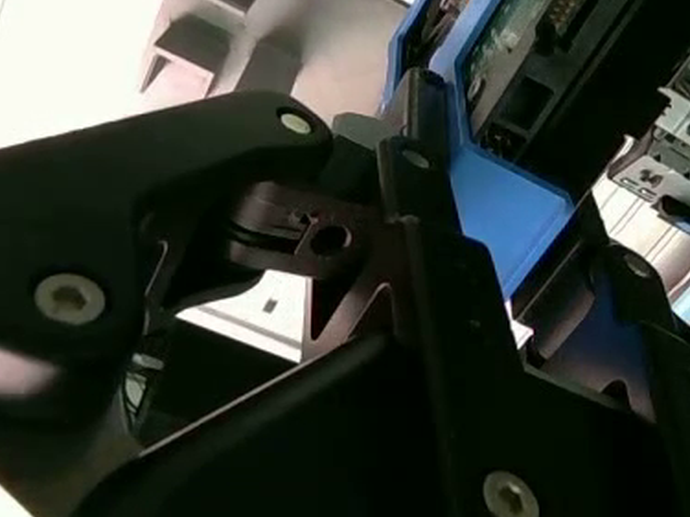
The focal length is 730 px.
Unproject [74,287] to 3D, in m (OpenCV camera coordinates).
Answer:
(-0.025, 0.003, 0.073)

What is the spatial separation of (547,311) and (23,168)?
0.089 meters

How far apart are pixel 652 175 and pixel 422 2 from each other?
190mm

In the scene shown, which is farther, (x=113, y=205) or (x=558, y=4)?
(x=558, y=4)

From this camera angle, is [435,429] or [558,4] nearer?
[435,429]

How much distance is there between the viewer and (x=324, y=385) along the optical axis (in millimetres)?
80

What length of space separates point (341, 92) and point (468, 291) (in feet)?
1.311

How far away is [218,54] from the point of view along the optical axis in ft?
1.474

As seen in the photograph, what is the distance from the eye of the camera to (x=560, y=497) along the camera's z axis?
70mm

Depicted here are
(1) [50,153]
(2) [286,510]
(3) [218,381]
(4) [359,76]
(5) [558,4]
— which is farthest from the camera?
(3) [218,381]

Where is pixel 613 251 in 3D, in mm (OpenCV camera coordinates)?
(49, -1, 129)

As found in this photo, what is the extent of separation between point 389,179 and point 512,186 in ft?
0.099

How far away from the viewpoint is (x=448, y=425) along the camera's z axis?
0.072 m

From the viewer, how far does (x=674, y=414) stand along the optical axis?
0.086 m

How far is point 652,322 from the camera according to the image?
0.112 meters

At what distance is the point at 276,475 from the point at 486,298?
35 millimetres

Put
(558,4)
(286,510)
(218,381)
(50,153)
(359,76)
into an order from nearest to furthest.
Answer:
(286,510), (50,153), (558,4), (359,76), (218,381)

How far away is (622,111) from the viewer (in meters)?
0.127

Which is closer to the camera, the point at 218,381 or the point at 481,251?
the point at 481,251

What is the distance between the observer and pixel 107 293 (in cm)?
7.4

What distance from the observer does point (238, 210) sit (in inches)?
4.15

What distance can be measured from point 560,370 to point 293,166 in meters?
0.056

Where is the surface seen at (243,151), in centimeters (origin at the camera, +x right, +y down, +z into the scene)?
(-1.3, -1.4, 10.0)
